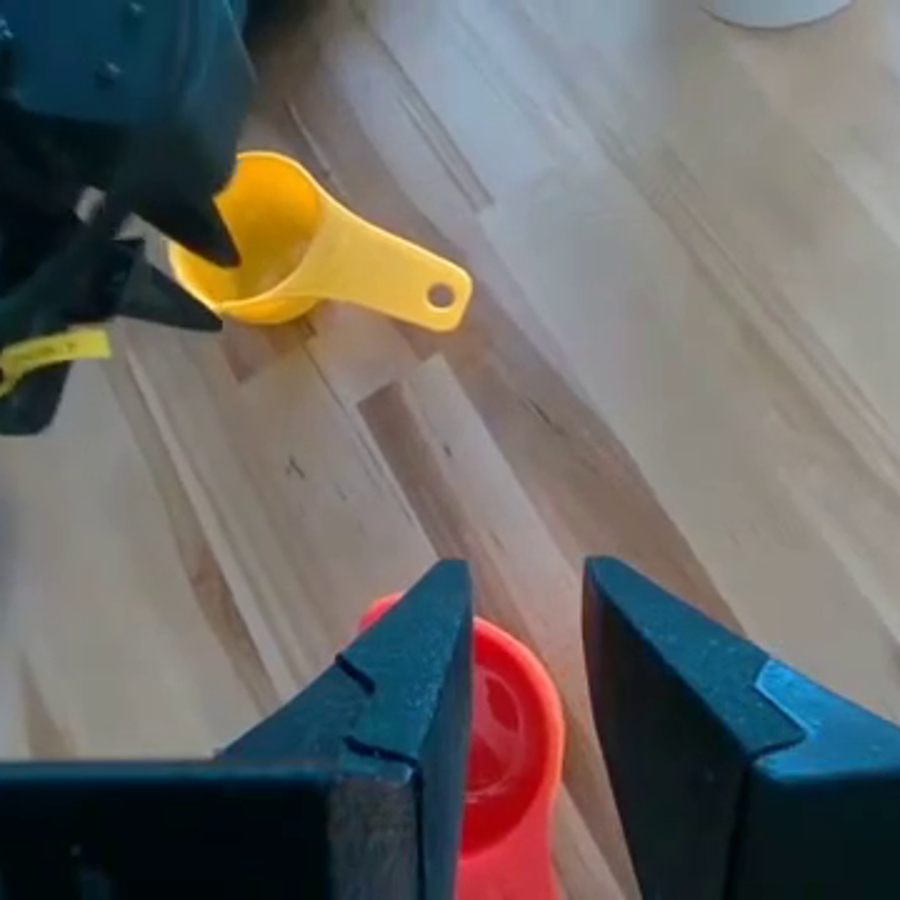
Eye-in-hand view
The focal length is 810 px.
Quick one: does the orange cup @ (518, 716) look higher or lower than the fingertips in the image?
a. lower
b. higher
a.
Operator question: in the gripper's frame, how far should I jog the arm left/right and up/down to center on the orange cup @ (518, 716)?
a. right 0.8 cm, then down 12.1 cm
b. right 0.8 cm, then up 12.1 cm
a.
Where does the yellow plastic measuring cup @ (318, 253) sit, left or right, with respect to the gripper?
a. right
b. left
b.
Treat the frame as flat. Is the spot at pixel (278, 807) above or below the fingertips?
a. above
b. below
b.
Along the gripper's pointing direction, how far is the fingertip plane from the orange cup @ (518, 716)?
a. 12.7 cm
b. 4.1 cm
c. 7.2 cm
a.
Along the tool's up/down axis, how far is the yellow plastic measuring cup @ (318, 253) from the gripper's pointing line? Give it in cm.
up 1.6 cm
